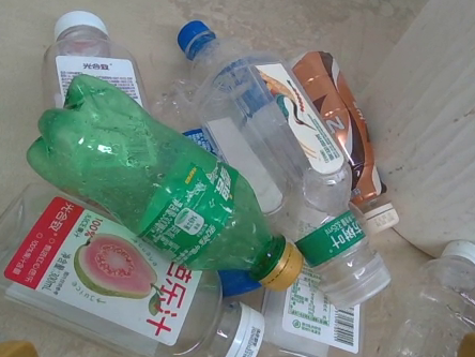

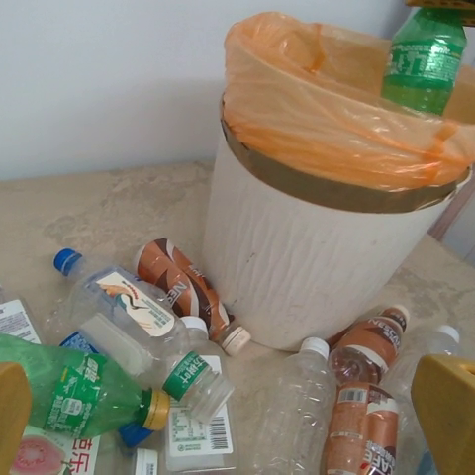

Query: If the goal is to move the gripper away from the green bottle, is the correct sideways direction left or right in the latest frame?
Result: Left.
